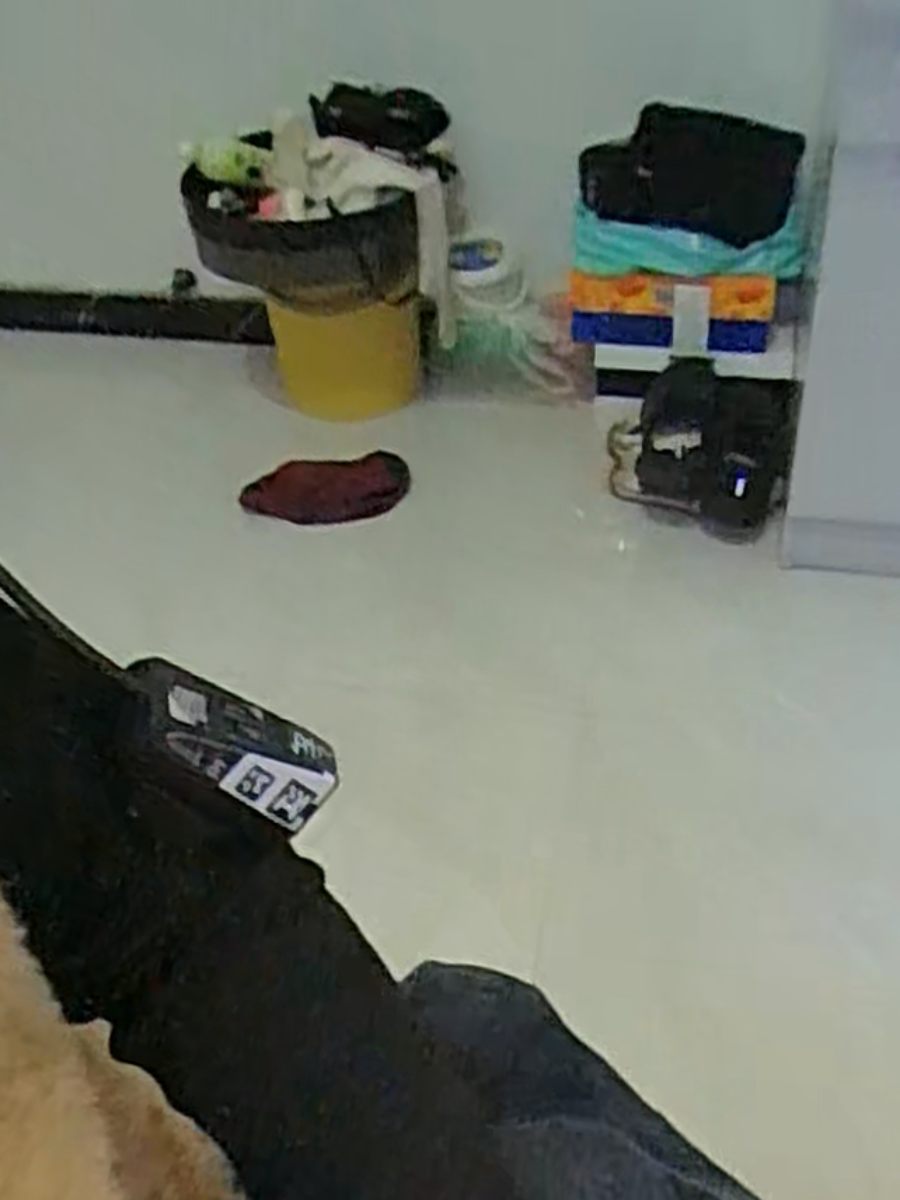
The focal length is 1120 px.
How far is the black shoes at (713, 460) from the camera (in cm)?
155.3
